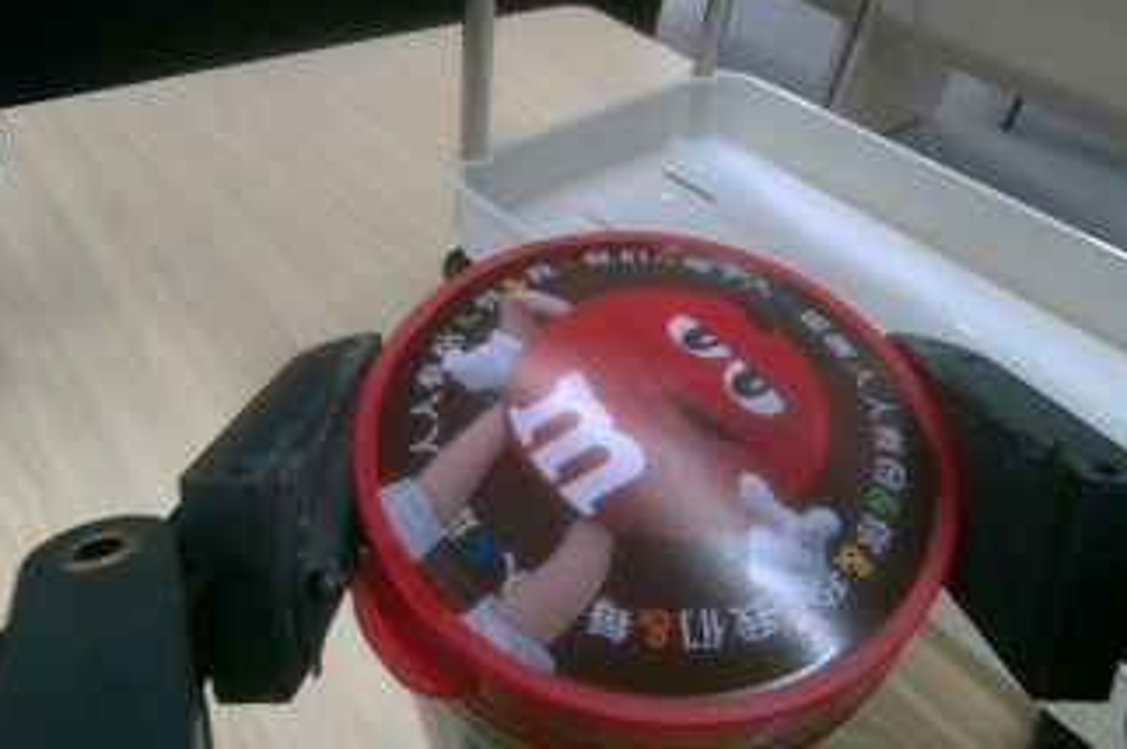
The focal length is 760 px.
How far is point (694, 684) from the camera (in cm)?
6.6
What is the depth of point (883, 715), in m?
0.24
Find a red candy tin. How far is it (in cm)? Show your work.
Pixel: (659, 477)
Edge pixels: (358, 490), (953, 490)
Apparent size = 953 - 358 = 595 px
True size ≈ 6.3 cm
Depth = focal length × true size / apparent size = 760 × 6.3 / 595 = 8.0 cm
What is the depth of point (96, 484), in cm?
27.4
